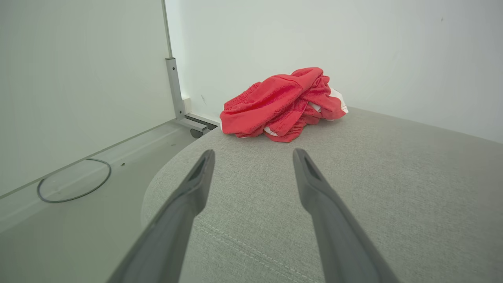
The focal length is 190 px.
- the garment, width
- 122 mm
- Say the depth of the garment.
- 319 mm
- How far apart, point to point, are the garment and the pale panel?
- 750 mm
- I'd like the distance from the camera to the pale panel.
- 638 mm
